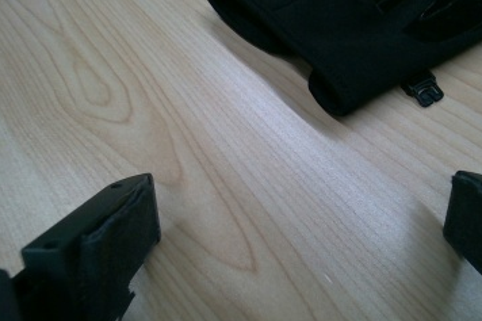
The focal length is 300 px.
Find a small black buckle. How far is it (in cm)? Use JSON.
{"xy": [421, 88], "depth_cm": 12.0}
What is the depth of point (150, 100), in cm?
12.0
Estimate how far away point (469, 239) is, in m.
0.08
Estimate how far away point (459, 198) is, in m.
0.08
